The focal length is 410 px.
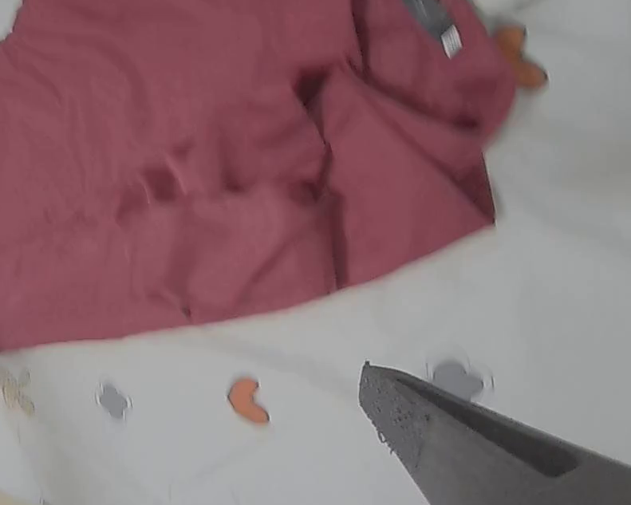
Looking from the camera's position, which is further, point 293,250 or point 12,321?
point 12,321

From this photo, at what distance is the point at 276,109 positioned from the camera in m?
0.228

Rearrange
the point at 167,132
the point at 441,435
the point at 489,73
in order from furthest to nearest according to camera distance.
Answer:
1. the point at 167,132
2. the point at 489,73
3. the point at 441,435

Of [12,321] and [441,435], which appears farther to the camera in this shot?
[12,321]

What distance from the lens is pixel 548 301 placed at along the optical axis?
23.6 cm

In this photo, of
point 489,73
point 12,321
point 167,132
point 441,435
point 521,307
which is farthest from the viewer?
point 12,321

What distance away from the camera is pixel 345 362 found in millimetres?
275

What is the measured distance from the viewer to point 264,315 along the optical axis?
287 millimetres

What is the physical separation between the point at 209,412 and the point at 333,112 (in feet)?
0.780

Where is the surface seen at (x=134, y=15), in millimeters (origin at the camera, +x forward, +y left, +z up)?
(269, 134, 186)

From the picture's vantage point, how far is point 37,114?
1.079ft

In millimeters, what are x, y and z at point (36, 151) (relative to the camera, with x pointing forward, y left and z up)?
(337, 273, 95)

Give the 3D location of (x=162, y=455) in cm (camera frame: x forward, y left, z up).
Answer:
(33.6, 12.2, -18.3)

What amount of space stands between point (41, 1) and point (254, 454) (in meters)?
0.441

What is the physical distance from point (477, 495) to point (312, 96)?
0.216 meters

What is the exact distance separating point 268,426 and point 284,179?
0.178 metres

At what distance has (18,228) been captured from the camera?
0.361 meters

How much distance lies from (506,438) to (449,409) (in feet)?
0.048

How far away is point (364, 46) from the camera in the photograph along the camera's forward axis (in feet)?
0.761

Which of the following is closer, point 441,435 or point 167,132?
point 441,435

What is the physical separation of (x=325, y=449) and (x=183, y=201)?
0.195 meters

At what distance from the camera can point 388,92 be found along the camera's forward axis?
23.4 centimetres

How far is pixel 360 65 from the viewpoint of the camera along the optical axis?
234 mm
